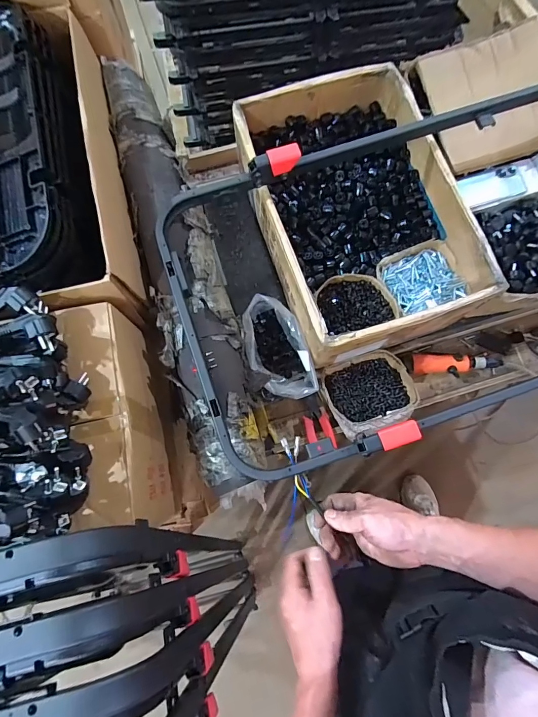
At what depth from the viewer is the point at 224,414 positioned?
0.585 m

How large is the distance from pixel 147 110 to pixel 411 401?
2.502 ft

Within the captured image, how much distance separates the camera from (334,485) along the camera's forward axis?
53.10 inches

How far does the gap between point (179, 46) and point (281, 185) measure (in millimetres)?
851

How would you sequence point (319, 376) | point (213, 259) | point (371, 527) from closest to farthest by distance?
point (371, 527), point (213, 259), point (319, 376)

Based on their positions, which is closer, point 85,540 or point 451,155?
point 85,540

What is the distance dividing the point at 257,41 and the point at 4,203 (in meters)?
1.217

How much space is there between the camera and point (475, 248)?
690 mm

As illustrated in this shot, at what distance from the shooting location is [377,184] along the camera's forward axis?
80.3 cm

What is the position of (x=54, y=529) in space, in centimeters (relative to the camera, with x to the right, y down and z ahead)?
(-27.0, 21.6, 47.6)

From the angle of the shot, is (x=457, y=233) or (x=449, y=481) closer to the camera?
(x=457, y=233)

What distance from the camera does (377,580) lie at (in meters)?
0.644

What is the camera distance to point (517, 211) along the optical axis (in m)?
0.822

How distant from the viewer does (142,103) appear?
2.416ft

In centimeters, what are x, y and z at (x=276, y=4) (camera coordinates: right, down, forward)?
(2.4, -114.9, 122.6)

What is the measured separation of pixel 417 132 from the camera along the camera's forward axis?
0.763m

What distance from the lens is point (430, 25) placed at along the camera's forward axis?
55.84 inches

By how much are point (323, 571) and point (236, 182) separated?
61.1 cm

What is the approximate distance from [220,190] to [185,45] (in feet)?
3.220

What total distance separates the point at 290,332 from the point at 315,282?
118 mm

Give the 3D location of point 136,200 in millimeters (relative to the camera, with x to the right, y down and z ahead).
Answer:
(-240, -285, 682)

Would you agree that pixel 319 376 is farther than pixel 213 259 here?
Yes

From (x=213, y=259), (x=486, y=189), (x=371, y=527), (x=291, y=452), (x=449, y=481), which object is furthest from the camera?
(x=449, y=481)
